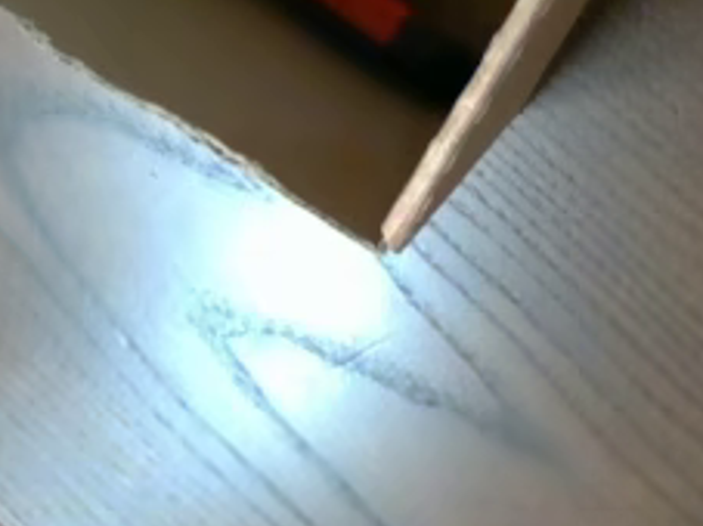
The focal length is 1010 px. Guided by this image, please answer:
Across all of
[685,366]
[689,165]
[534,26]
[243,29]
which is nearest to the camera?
[534,26]

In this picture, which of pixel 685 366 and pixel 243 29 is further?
pixel 685 366

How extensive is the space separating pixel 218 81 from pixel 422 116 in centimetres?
5.2

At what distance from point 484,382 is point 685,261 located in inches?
2.66

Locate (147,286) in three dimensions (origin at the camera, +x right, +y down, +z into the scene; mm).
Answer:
(-64, 7, 319)

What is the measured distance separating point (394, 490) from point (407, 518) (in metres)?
0.010

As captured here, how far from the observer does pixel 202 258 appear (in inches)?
12.10

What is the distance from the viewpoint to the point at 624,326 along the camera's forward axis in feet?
0.877

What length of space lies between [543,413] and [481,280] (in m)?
0.043

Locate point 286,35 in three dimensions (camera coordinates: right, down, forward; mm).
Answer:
(-15, -53, 228)

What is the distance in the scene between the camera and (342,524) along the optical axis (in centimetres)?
32.7

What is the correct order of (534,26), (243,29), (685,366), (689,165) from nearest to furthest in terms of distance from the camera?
(534,26) < (243,29) < (689,165) < (685,366)

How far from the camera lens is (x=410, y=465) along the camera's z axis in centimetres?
30.9

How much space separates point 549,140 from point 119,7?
4.48 inches

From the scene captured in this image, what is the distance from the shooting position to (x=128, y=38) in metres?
0.194

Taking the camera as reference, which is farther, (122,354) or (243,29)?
(122,354)

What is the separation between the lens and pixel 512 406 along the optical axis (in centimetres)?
28.9

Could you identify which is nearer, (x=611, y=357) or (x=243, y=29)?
(x=243, y=29)

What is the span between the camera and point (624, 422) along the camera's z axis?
278 millimetres

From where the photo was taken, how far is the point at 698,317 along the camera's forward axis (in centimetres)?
25.9

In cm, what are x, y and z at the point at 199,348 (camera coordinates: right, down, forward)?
(-4.7, 2.6, 32.1)

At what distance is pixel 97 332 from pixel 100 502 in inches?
2.68

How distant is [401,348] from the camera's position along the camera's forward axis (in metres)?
0.294
